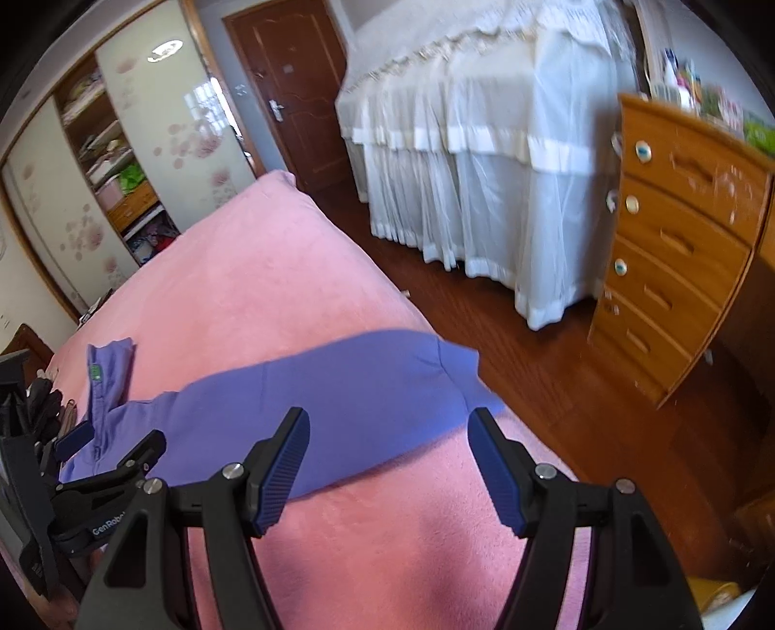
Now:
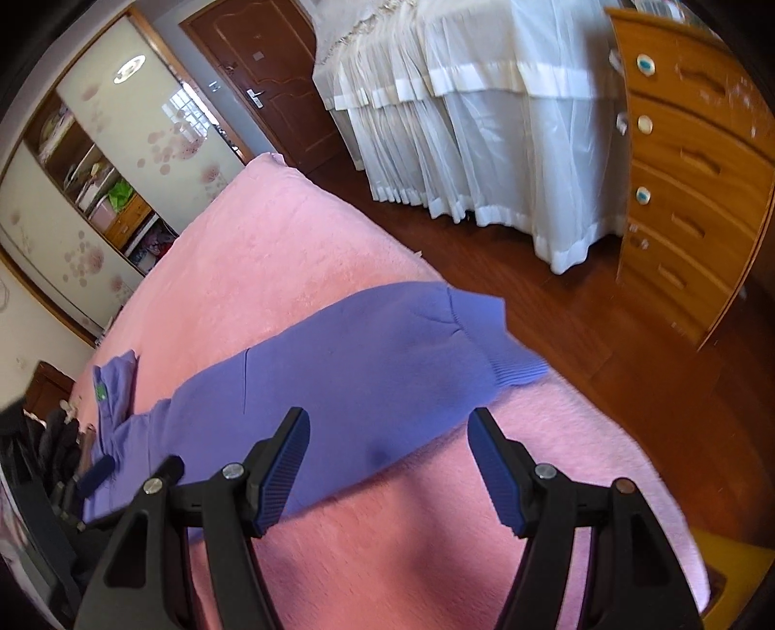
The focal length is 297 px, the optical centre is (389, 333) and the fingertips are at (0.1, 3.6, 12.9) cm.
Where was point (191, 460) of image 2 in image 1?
[187, 452]
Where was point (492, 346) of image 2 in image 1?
[466, 387]
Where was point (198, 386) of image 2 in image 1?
[211, 386]
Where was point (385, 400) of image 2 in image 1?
[383, 415]
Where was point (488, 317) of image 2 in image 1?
[465, 364]
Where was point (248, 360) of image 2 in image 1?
[267, 371]
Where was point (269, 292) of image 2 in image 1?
[286, 315]
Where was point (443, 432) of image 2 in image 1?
[425, 442]
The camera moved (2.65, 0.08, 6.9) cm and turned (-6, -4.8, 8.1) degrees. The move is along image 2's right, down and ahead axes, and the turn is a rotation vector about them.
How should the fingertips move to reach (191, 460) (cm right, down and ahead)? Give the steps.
In image 1: (187, 452)
Lens distortion: too large to triangulate
Depth by eye: about 22.8 cm
Right of the camera: about -19.8 cm
Down from the camera: about 12.7 cm
From the fingertips = (right, down, depth) - fingertips = (-19.8, 12.7, 22.8) - (0.1, 3.6, 12.9) = (-19.9, 9.1, 9.9) cm
Between the fingers? no
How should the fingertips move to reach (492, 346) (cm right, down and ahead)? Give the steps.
In image 1: (466, 387)
Lens distortion: small
Corrected for the turn = (466, 387) rotated by (6, 4.8, -8.1) degrees = (497, 343)
Disparity in x = 497 - 492 = 5 px, too small to triangulate
Depth by eye: about 17.5 cm
Right of the camera: about 6.3 cm
Down from the camera: about 0.8 cm
From the fingertips = (right, down, depth) - fingertips = (6.3, 0.8, 17.5) - (0.1, 3.6, 12.9) = (6.2, -2.8, 4.6) cm
Between the fingers? no
